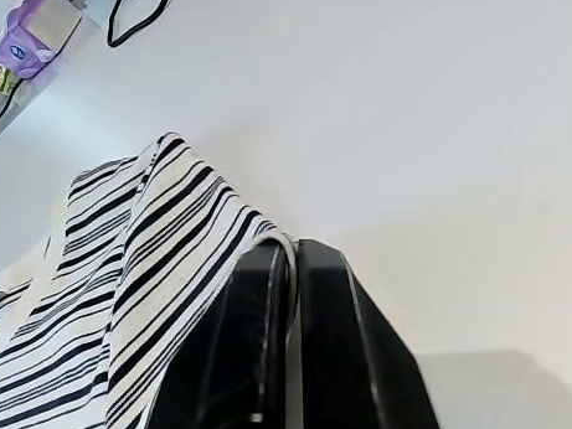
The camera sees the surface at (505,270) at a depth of 8.5 centimetres.
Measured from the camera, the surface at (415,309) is 9.3 centimetres away.
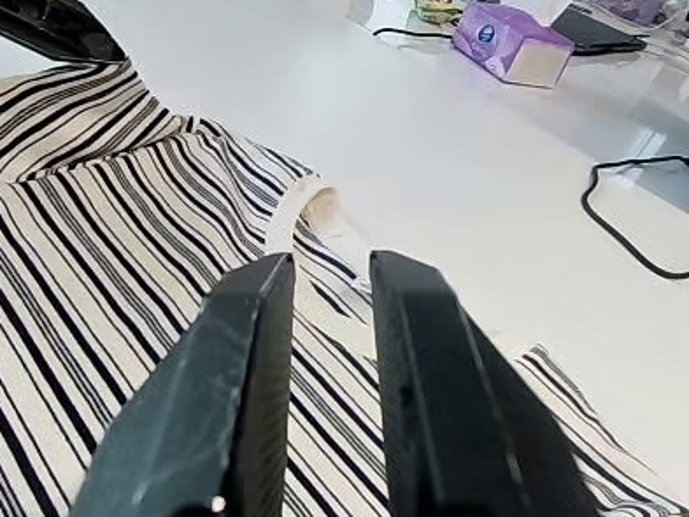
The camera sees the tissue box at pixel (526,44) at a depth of 64.7 centimetres.
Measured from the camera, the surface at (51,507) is 17.1 centimetres away.
